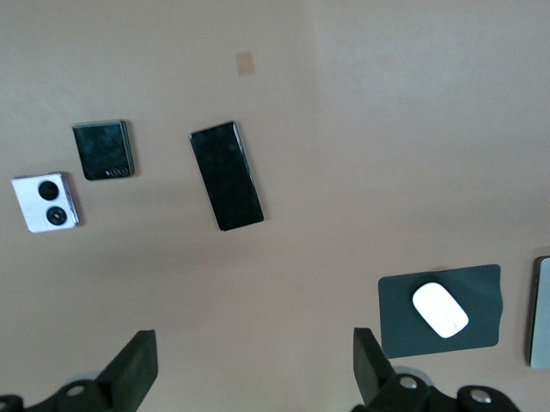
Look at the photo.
check: width of the small black phone @ column 216, row 145 < 0.1 metres?
(A) Yes
(B) No
=> A
What's the real length of the small black phone @ column 216, row 145, longest dimension?
(A) 0.08 metres
(B) 0.16 metres
(C) 0.31 metres
=> B
Give me the width of the white mouse, please.
(A) 0.13 metres
(B) 0.06 metres
=> B
Depth to the white mouse, please.
(A) 2.53 metres
(B) 5.43 metres
(C) 1.18 metres
(D) 0.55 metres
=> D
